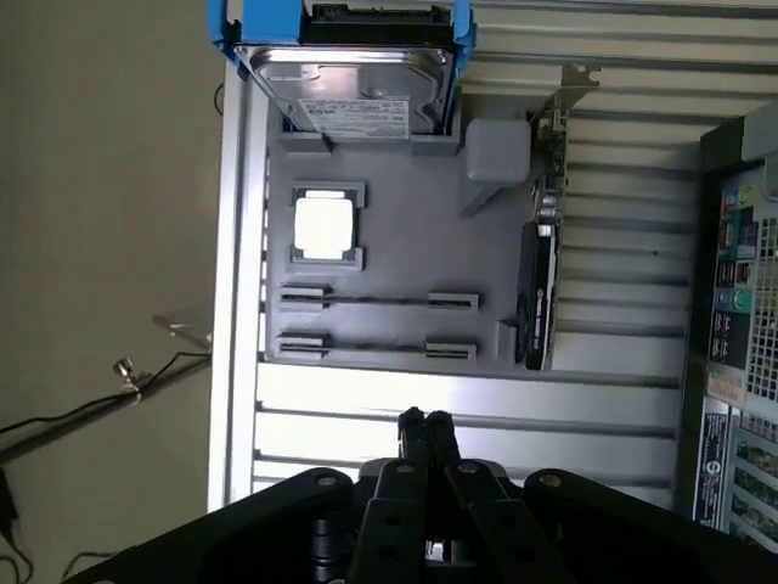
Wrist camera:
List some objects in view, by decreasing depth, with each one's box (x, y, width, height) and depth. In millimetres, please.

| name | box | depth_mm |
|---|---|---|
| gray plastic tray | [265, 113, 267, 263] | 353 |
| silver CPU processor | [289, 181, 77, 93] | 346 |
| silver hard drive | [236, 45, 219, 94] | 251 |

